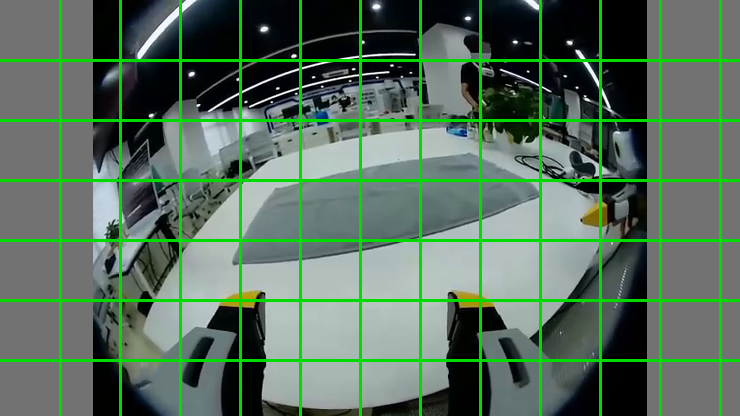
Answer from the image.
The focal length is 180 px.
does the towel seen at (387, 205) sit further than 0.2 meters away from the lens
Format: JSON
{"result": true}
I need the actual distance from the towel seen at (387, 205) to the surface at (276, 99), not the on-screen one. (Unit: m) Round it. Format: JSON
{"result_m": 7.1}
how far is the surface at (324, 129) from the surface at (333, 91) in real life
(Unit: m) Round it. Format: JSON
{"result_m": 4.3}
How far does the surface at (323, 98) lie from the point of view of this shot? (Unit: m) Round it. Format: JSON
{"result_m": 5.4}
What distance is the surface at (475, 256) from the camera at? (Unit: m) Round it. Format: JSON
{"result_m": 0.2}
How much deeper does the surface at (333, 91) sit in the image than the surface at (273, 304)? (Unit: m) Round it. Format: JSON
{"result_m": 5.2}
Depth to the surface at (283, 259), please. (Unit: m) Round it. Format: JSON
{"result_m": 0.3}
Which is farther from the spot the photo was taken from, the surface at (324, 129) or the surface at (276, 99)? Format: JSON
{"result": "surface at (276, 99)"}
